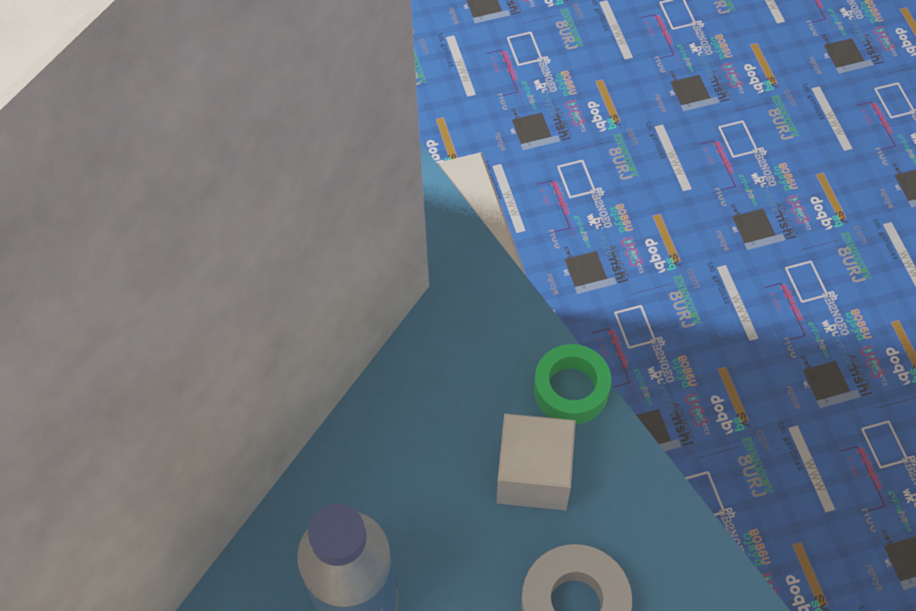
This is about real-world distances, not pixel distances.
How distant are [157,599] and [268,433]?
0.383 feet

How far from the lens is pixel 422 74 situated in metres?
1.957

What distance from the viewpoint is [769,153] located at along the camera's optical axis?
1880 mm

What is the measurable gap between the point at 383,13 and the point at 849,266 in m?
1.326

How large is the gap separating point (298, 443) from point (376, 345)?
0.282ft

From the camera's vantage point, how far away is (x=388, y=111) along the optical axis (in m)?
0.670

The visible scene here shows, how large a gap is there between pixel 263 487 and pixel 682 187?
118.4 cm

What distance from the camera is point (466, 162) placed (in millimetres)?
933

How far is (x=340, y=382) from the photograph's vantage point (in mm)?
826

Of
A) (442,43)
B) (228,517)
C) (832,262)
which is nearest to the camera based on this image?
(228,517)

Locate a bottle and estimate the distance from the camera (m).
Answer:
[347,562], 0.660 m

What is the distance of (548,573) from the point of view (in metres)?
0.765

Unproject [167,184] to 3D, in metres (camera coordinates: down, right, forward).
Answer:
(-0.050, -0.120, 0.515)

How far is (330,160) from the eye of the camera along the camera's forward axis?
638mm

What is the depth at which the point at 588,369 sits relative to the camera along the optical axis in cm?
84.1

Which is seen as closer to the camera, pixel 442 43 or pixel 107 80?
pixel 107 80

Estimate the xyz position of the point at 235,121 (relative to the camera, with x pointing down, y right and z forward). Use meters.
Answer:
(-0.079, -0.096, 0.536)

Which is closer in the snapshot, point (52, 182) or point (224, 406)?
point (52, 182)
